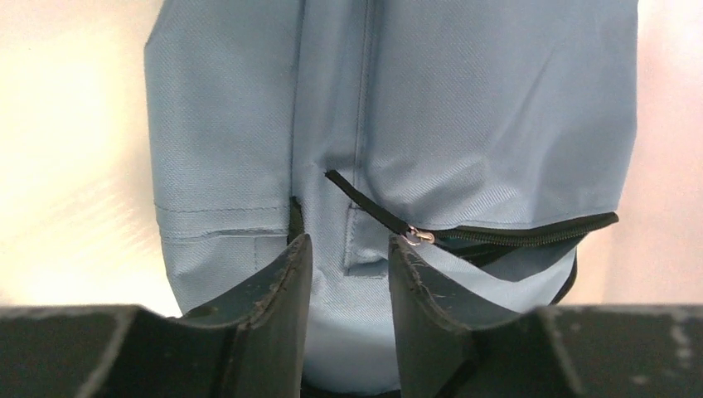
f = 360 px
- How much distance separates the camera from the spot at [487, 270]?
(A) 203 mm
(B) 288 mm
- A
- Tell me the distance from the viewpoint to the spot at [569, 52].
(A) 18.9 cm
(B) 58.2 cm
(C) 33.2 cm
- A
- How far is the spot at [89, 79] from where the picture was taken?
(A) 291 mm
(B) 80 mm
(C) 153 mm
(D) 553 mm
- C
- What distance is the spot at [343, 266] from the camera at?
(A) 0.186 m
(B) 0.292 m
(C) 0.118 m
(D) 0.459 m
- A
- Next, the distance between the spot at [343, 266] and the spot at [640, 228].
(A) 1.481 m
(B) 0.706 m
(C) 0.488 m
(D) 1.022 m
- B
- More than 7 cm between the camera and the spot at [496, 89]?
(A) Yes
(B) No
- A
